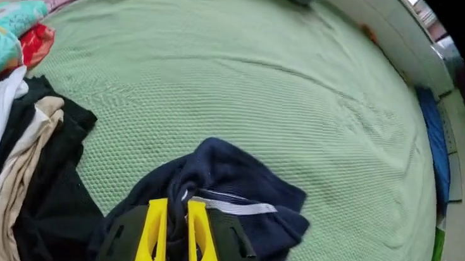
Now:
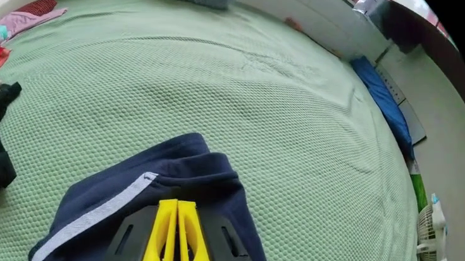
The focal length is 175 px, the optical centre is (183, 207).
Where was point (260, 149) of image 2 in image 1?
[329, 236]
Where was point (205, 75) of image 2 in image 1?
[307, 145]
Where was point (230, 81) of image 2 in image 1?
[327, 155]
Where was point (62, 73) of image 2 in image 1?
[151, 104]
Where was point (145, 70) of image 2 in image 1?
[253, 128]
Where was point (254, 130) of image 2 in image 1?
[331, 216]
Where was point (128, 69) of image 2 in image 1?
[234, 122]
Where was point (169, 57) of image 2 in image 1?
[274, 106]
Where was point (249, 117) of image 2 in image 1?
[331, 202]
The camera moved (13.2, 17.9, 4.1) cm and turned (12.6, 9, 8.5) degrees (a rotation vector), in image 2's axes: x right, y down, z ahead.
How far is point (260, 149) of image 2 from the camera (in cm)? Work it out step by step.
Same point in image 1: (329, 236)
Lens distortion: too large to triangulate
Estimated depth ≈ 26.7 cm
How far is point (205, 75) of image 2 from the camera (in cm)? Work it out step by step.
Same point in image 1: (307, 145)
Lens distortion: too large to triangulate
Estimated depth ≈ 29.0 cm
